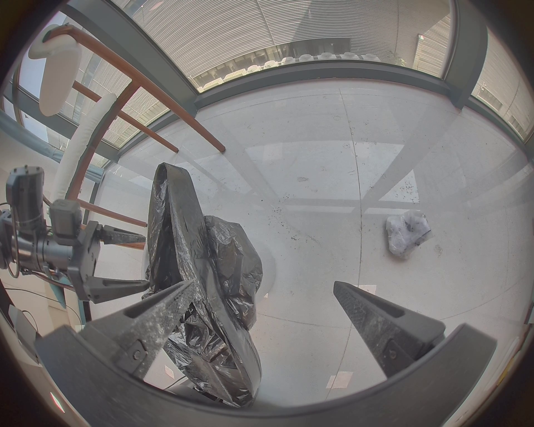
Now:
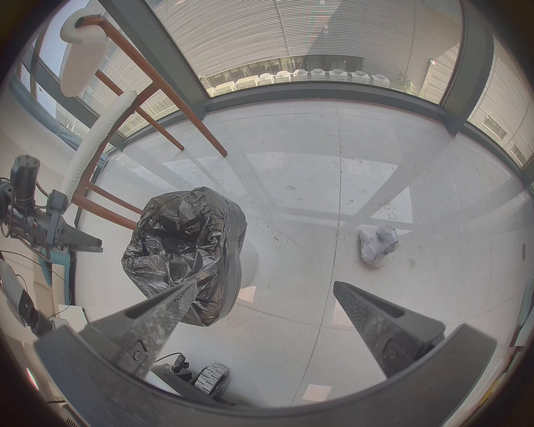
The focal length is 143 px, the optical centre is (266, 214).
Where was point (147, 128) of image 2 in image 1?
[139, 135]
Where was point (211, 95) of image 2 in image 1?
[200, 91]
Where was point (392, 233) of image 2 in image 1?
[423, 221]
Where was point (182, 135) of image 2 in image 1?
[175, 136]
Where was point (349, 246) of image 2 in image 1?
[375, 239]
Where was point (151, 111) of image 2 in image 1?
[143, 119]
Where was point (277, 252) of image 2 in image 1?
[296, 254]
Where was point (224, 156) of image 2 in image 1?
[223, 152]
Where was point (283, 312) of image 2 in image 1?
[310, 318]
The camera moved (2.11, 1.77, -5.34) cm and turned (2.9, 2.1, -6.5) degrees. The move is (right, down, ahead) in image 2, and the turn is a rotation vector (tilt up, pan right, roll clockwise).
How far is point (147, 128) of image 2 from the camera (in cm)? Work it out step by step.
In image 1: (139, 135)
Lens distortion: too large to triangulate
Estimated depth ≈ 100.7 cm
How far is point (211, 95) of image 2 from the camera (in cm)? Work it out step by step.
In image 1: (200, 91)
Lens distortion: too large to triangulate
Estimated depth ≈ 74.8 cm
